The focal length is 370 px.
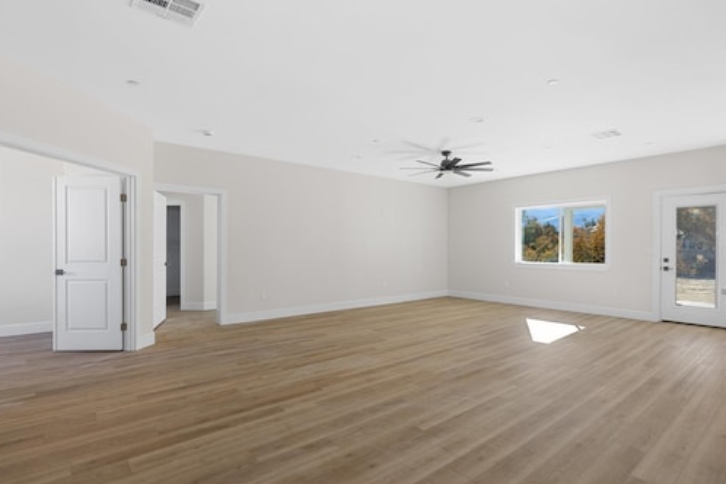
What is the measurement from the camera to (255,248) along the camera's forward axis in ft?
22.0

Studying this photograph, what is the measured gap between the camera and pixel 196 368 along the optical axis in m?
4.13

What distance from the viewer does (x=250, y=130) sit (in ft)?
17.4

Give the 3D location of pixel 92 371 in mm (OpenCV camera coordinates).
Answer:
(-2784, 1353, 4149)

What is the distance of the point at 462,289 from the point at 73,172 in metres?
7.71

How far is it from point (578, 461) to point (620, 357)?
2520 mm

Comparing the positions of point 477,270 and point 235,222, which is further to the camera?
point 477,270

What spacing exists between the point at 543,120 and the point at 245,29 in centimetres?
348

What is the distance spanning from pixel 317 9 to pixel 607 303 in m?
6.79

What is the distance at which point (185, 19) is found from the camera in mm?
2777

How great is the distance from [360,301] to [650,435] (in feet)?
19.9

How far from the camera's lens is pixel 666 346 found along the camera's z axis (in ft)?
14.2

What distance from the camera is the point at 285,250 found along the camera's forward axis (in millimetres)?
7037

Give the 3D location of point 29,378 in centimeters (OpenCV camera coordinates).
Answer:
(-324, 135, 397)

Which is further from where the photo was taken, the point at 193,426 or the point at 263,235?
the point at 263,235

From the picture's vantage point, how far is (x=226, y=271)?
6.38m

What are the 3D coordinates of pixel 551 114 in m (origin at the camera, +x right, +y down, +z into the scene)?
(2.27, -1.52, 4.23)

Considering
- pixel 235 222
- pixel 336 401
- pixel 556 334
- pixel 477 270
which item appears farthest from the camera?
pixel 477 270

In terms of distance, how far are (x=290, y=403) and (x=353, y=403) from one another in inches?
20.3

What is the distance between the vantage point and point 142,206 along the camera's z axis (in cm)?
511

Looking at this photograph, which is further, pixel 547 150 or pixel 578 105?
pixel 547 150

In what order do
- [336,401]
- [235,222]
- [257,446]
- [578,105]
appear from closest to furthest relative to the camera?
[257,446]
[336,401]
[578,105]
[235,222]

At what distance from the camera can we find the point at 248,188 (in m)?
6.68
